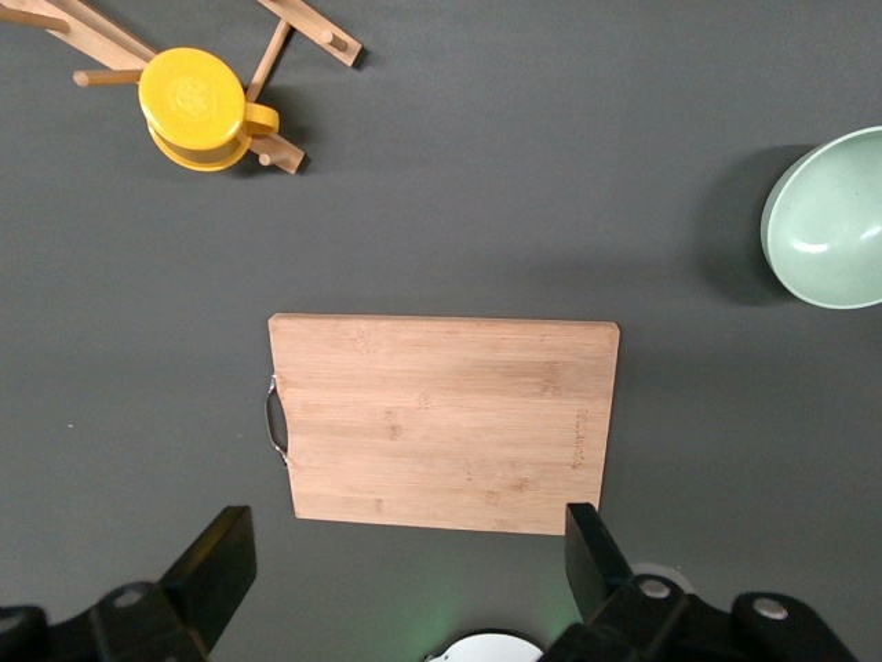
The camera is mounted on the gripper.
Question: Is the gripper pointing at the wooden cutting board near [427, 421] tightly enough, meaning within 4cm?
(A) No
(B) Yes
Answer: A

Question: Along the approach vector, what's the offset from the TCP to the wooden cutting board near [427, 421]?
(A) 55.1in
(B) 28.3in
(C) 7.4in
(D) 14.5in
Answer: D

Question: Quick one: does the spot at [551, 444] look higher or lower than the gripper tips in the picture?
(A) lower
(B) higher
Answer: B

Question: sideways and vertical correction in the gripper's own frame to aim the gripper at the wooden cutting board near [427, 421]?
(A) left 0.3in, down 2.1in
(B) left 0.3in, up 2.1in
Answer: A

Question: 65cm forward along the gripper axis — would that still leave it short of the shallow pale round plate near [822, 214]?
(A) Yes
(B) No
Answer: B

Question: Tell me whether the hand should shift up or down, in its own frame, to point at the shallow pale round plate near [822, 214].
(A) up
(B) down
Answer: A

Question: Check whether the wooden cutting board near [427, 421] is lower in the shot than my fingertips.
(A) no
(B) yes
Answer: A

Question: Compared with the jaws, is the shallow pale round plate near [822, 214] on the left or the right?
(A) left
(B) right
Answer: B

